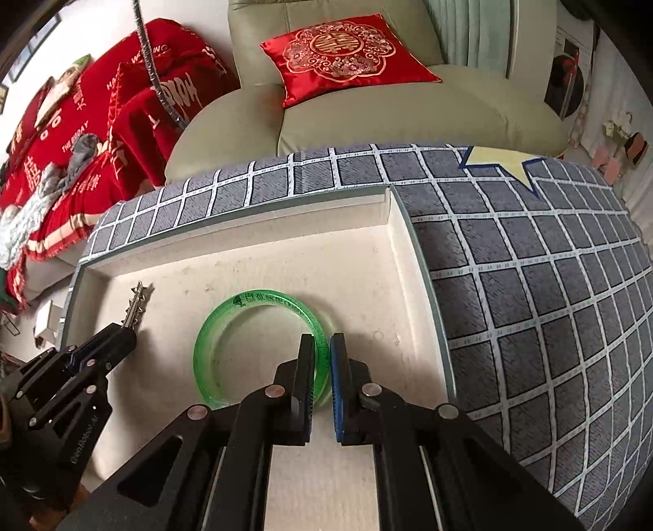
> So is the spot at (423,132) further from the camera than 0.88 meters, would you say?
No.
> So is the spot at (214,421) further from the camera than 0.085 meters, would you say?
No.
> So is the spot at (334,249) further from the camera than 0.1 meters, would you say?
Yes.
